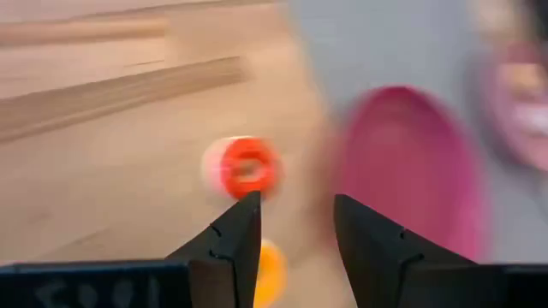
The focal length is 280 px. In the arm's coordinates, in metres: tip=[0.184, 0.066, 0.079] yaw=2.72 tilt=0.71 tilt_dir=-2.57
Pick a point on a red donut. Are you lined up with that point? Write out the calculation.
Red donut: pixel (246, 167)
Spot straight below the gripper: (233, 212)
Error right in the picture ≈ 0.009 m
Error up in the picture ≈ 0.032 m
Picture right, in the arm's axes = (cos(yaw), sin(yaw)) = (cos(2.72), sin(2.72)) = (-0.912, 0.409)
Picture up, in the arm's axes = (-sin(yaw), cos(yaw)) = (-0.409, -0.912)
Move = error right × picture right + error up × picture up = 0.009 × (-0.912, 0.409) + 0.032 × (-0.409, -0.912) = (-0.021, -0.026) m
Goal = tip + move = (0.184, 0.066) + (-0.021, -0.026) = (0.163, 0.040) m
Distance to move = √((-0.021)² + (-0.026)²) = 0.033 m
Lined up (within 0.02 m)? 0.033 ≥ 0.02, so no
